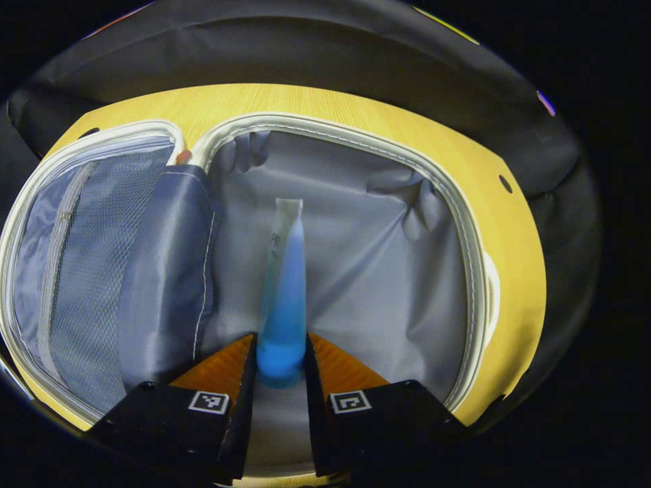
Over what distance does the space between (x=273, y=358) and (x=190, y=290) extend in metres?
0.068

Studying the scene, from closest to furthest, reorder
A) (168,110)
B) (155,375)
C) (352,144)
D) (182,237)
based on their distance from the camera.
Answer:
(155,375) < (182,237) < (352,144) < (168,110)

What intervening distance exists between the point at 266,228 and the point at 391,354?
154mm

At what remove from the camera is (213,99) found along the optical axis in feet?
0.684

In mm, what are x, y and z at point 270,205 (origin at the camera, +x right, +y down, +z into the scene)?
(-42, -34, 161)

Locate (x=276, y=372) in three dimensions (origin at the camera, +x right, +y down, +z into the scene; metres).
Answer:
(-0.026, 0.090, 0.108)

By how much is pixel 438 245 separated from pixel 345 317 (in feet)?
0.333

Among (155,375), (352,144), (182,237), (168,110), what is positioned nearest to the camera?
(155,375)

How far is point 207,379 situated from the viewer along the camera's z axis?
0.068 meters

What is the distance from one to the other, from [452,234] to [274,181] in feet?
0.503

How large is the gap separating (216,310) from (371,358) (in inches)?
4.91

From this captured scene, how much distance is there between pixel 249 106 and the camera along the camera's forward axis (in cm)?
21.4

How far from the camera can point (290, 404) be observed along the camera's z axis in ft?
0.366

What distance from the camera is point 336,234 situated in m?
0.170

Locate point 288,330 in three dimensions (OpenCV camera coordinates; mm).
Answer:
(-21, 60, 119)

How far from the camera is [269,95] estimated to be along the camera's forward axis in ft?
0.756

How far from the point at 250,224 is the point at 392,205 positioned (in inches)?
4.99

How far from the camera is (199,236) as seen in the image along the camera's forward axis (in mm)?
103

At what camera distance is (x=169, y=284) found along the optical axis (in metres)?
0.079

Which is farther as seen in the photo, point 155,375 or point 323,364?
point 323,364

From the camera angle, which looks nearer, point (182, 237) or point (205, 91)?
point (182, 237)

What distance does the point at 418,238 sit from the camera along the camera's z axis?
0.598ft

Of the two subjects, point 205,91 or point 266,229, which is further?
point 205,91
